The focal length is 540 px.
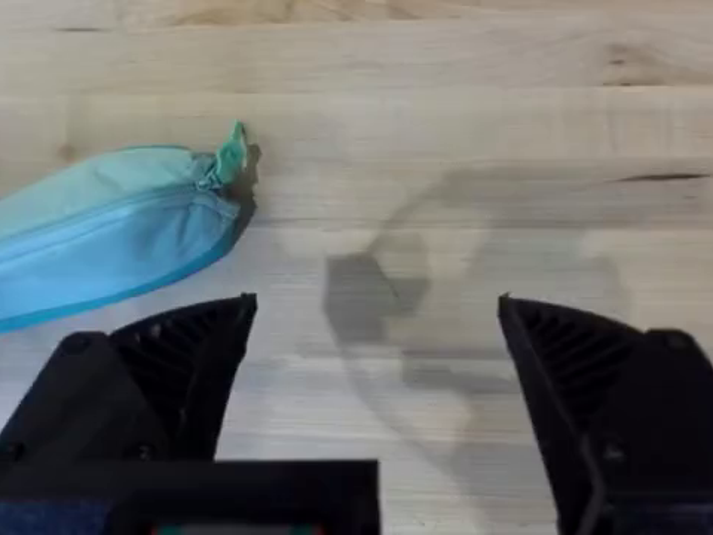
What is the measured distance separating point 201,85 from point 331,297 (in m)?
0.17

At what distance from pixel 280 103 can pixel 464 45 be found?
0.420 feet

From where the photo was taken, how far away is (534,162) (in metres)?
0.35

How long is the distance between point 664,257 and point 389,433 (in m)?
0.22

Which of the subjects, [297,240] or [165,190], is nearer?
[165,190]

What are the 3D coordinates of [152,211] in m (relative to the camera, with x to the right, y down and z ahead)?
(-0.116, -0.032, 0.311)

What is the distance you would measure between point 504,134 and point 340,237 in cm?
12.8

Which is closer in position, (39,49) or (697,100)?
(697,100)

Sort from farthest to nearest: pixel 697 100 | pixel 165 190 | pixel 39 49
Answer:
pixel 39 49 > pixel 697 100 > pixel 165 190

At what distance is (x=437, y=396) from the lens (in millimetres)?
372

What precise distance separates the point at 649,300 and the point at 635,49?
0.16 meters

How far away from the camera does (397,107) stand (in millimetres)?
360

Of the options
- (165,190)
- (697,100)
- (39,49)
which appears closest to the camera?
(165,190)

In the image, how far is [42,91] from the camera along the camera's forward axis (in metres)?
0.39

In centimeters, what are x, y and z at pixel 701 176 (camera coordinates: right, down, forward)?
(22.1, -5.9, 34.0)

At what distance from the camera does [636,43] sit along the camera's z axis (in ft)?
1.11

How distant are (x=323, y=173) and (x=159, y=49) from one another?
14.2 centimetres

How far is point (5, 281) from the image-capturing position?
1.063 feet

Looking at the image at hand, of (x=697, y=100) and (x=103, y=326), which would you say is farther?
(x=103, y=326)

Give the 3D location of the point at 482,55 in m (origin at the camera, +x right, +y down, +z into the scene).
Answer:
(0.082, -0.139, 0.351)

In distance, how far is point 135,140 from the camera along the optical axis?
383 mm

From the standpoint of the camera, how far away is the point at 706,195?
0.34 m

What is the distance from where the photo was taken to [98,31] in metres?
0.38
